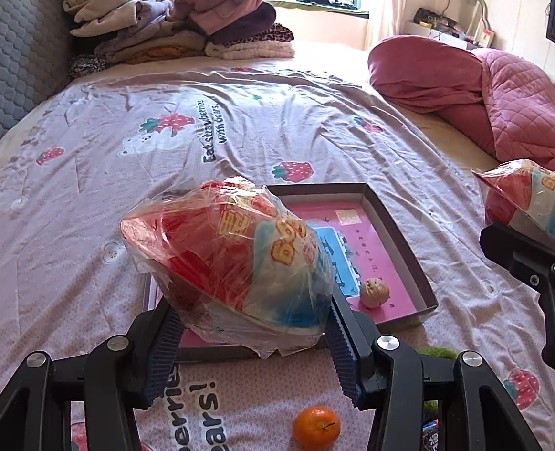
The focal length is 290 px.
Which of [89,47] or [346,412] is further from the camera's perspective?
[89,47]

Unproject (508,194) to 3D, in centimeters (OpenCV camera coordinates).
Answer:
(10.8, -1.2, 10.5)

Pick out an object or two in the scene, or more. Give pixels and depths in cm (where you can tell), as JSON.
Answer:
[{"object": "shallow grey box", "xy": [398, 236], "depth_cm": 36.2}, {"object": "pink quilt", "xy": [524, 107]}]

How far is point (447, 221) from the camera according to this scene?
1.424 feet

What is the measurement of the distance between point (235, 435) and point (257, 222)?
0.22 m

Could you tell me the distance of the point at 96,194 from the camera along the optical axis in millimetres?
394

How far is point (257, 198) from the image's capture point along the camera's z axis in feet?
0.29

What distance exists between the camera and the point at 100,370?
0.06m

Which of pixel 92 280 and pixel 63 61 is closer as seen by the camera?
pixel 92 280

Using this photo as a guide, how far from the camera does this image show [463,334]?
283 millimetres

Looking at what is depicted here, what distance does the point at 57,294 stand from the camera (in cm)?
26.5

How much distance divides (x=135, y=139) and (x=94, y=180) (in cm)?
13.6

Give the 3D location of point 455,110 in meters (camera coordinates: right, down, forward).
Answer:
(0.539, -0.334, 0.717)

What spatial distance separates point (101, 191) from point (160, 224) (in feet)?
1.34

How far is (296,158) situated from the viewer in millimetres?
521

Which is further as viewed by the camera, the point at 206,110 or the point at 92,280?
the point at 206,110

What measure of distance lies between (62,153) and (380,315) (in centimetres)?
61.0

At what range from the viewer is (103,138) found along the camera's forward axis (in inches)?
19.93
